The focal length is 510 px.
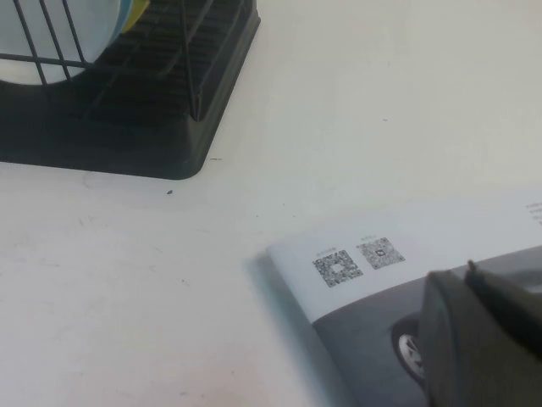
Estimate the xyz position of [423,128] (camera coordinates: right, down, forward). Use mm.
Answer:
(127, -65, 411)

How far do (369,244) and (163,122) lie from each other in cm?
15.8

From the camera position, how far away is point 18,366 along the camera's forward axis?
0.247 meters

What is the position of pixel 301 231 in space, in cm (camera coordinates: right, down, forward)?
(2.3, 1.4, 31.9)

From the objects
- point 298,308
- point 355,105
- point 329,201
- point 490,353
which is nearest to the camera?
point 490,353

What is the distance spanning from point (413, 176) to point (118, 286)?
0.212 meters

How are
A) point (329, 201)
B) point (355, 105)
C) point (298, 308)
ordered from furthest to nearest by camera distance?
1. point (355, 105)
2. point (329, 201)
3. point (298, 308)

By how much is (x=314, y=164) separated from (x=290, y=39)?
0.734 feet

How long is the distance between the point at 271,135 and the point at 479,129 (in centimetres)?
16.6

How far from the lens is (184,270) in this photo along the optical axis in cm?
29.4

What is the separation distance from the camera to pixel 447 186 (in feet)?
1.164

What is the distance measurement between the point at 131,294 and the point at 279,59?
0.310m

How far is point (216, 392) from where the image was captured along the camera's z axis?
0.779ft

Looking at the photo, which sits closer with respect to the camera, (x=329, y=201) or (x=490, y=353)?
(x=490, y=353)

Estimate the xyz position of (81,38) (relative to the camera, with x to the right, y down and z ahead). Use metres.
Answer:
(-0.136, -0.127, 0.385)

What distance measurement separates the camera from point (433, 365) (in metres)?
0.108

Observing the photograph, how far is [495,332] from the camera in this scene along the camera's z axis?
0.086 meters

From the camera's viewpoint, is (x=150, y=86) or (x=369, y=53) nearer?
(x=150, y=86)

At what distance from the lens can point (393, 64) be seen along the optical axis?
49.8cm

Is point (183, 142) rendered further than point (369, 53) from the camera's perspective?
No

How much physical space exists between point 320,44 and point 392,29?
0.300 ft

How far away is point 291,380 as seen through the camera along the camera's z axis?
24.2 centimetres

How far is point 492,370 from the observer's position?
0.242ft
